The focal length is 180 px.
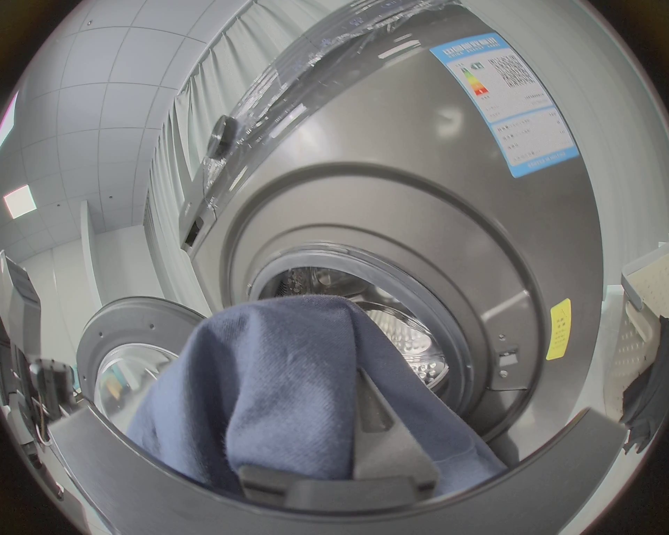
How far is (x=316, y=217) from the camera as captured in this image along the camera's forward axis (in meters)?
0.17

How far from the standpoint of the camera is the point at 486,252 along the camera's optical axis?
0.10 m

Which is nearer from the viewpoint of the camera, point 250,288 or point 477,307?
point 477,307

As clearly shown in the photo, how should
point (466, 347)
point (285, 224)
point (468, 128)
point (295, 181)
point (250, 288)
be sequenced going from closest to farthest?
point (468, 128) < point (466, 347) < point (295, 181) < point (285, 224) < point (250, 288)

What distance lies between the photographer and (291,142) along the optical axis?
0.14 m

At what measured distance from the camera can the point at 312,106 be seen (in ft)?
0.41

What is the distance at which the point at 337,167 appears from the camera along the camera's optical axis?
0.14 metres

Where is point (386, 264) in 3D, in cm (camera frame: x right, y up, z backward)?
(4.2, 0.2, -14.5)

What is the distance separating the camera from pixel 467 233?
0.11 metres

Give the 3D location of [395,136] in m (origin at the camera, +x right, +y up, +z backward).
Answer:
(0.042, 0.092, -0.107)

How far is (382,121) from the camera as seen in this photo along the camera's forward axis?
107 millimetres

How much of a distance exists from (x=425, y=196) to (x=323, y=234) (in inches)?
3.76

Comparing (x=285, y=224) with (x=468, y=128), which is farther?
(x=285, y=224)

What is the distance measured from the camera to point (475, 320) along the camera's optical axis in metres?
0.12

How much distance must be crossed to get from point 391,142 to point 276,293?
262mm

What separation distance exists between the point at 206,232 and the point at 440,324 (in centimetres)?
35.2

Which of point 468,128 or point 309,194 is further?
point 309,194

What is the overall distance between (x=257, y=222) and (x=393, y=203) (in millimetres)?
163

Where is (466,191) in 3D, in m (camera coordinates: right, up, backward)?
(0.086, 0.050, -0.098)

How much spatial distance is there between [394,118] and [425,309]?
0.484 ft

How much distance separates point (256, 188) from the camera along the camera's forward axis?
18.2 centimetres

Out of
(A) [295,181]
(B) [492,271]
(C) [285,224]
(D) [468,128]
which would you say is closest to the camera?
(D) [468,128]

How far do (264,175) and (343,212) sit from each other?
0.10 m
